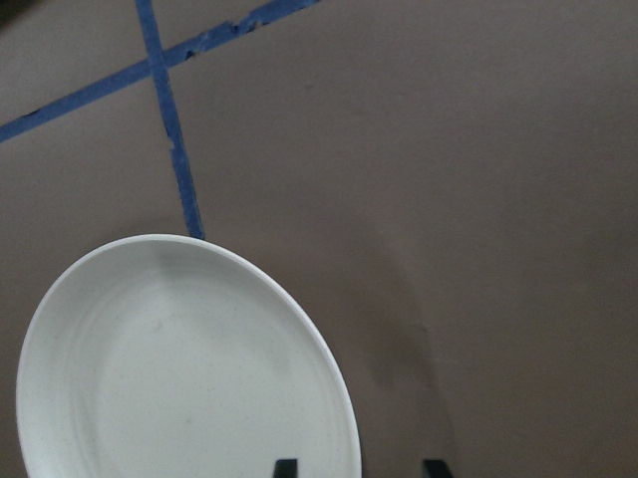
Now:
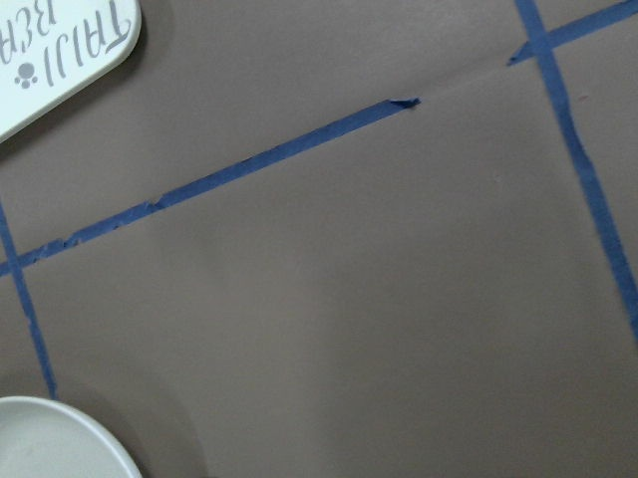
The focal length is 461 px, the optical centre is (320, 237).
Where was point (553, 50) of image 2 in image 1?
out of view
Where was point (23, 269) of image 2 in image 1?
[170, 69]
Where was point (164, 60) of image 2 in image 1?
out of view
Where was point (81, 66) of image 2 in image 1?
out of view
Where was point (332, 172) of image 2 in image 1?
out of view
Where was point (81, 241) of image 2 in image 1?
[261, 23]
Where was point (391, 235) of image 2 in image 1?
out of view
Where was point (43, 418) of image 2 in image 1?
[184, 278]
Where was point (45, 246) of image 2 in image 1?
[205, 34]
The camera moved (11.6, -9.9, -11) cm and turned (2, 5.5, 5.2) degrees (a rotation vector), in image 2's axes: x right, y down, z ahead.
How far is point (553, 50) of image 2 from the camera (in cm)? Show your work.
Match in image 1: out of view, so can't triangulate
Depth ≈ 26.4 cm
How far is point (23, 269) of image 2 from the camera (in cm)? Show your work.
Match in image 1: (170, 69)
Lens distortion: small
Without the rotation = (170, 69) rotated by (-2, -5.5, -5.2) degrees = (107, 98)
Shift in y = 98 - 269 = -171 px
Pixels from centre = 98 - 237 = -139 px
Depth = (focal length × move down - pixels from centre × move ahead) / shift = (461 × (-9.9) - (-139) × (-11)) / (-171) = (-4563.9 - 1529) / (-171) = -6092.9 / (-171) = 35.6 cm
